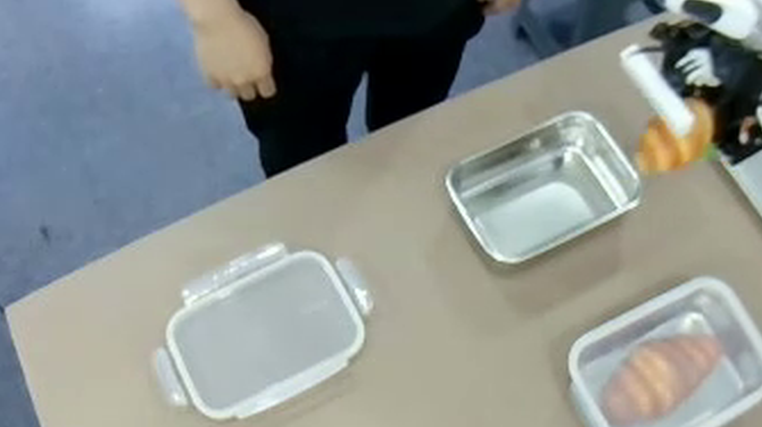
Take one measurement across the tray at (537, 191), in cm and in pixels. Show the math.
Real size ≈ 18.6 cm
Edge pixels: (467, 225), (620, 149)
Size in pixels = √((620 − 467)² + (225 − 149)²) = 171 px
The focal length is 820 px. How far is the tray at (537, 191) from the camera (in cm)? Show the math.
Depth = focal length × real size / size in pixels = 820 × 18.6 / 171 = 89.2 cm
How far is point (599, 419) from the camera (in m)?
0.720
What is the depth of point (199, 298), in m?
0.850
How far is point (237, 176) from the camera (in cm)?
195.2
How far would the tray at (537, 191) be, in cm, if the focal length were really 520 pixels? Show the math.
Depth = focal length × real size / size in pixels = 520 × 18.6 / 171 = 56.6 cm
